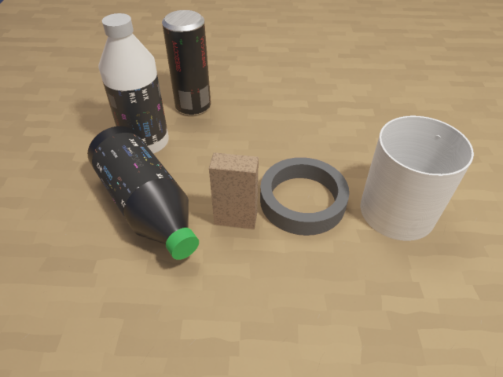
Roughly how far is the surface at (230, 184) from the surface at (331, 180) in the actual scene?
138mm
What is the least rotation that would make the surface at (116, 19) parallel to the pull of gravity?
90 degrees
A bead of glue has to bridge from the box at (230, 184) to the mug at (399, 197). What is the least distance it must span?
119mm
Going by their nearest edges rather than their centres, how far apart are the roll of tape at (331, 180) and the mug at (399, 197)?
17mm
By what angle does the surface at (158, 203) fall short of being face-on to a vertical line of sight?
30 degrees
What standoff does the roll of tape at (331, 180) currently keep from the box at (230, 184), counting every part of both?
7mm
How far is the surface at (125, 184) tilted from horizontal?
36 degrees
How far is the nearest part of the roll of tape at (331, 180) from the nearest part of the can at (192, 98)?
161mm
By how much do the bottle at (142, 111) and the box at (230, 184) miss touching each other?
131mm
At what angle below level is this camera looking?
47 degrees
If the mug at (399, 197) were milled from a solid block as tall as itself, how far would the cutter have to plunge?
97mm
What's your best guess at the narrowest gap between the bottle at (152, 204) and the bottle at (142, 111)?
7mm
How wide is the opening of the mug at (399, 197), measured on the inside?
85mm
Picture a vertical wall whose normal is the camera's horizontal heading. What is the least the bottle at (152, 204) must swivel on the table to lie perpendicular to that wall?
36 degrees
